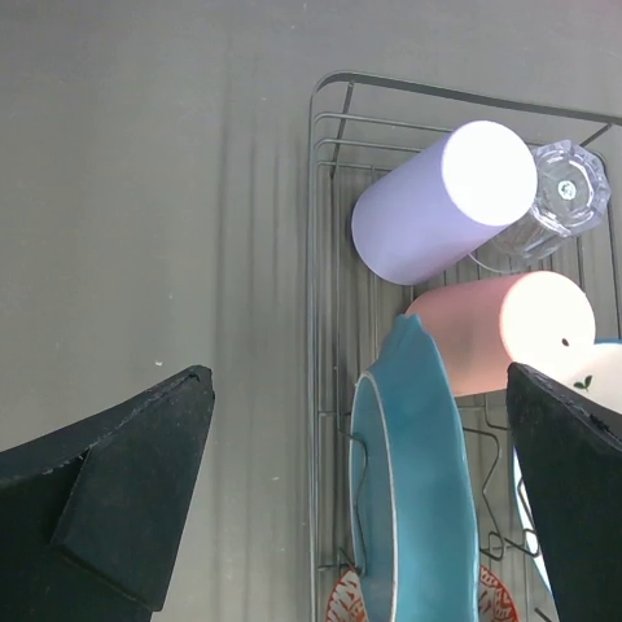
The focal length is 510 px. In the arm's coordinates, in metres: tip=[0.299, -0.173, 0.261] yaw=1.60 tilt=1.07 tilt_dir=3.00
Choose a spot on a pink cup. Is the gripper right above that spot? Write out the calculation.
Pink cup: pixel (533, 318)
Spot straight below the gripper: (265, 393)
Offset right in the image ≈ 0.125 m
Offset up in the image ≈ 0.037 m
Image right, in the arm's axes = (cos(yaw), sin(yaw)) = (cos(1.60), sin(1.60)) = (-0.029, 1.000)
Image up, in the arm's axes = (-sin(yaw), cos(yaw)) = (-1.000, -0.029)
Move = offset right × image right + offset up × image up = 0.125 × (-0.029, 1.000) + 0.037 × (-1.000, -0.029) = (-0.041, 0.124) m
Goal = tip + move = (0.299, -0.173) + (-0.041, 0.124) = (0.258, -0.049) m
Distance to move = √((-0.041)² + 0.124²) = 0.131 m
Lined up (within 0.02 m)? 0.131 ≥ 0.02, so no
